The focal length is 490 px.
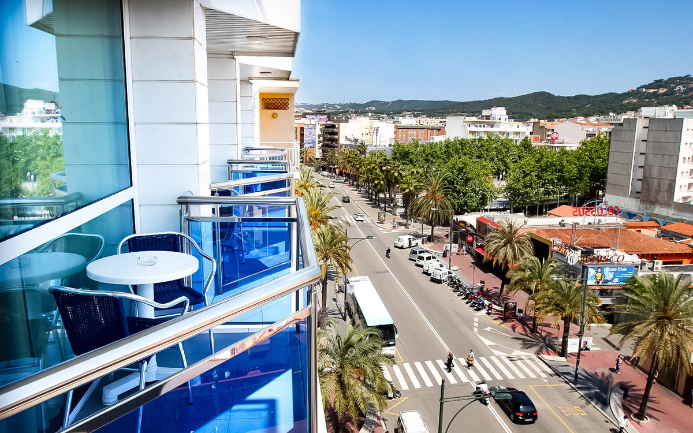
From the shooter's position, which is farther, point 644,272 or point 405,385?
point 644,272

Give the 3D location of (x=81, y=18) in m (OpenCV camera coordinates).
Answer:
(-2.52, -1.88, 4.70)

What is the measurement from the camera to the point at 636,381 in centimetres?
2239

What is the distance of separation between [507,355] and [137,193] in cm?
2203

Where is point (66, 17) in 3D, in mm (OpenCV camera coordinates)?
(-2466, -1759, 4355)

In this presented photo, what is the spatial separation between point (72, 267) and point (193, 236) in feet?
7.30

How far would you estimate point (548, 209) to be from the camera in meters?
66.4

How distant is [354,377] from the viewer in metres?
15.8

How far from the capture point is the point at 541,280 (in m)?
24.9

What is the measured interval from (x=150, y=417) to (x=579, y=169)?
63.8 metres

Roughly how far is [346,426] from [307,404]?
16.8 meters

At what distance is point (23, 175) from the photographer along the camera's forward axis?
3.33 m

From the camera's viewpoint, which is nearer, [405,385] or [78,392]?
[78,392]

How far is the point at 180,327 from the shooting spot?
1.68 meters

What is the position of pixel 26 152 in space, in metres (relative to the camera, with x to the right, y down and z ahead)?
(-2.19, -0.44, 3.39)

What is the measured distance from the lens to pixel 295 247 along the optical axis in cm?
559

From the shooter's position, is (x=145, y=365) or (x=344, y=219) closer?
(x=145, y=365)

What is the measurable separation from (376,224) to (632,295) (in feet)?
116

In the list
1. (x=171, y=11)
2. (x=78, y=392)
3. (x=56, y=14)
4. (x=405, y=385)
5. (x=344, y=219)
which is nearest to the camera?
(x=78, y=392)

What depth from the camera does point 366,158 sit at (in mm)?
70500

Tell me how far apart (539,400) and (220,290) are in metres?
18.6

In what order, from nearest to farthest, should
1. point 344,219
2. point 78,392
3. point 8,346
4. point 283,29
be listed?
point 78,392
point 8,346
point 283,29
point 344,219

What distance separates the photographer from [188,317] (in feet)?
5.65
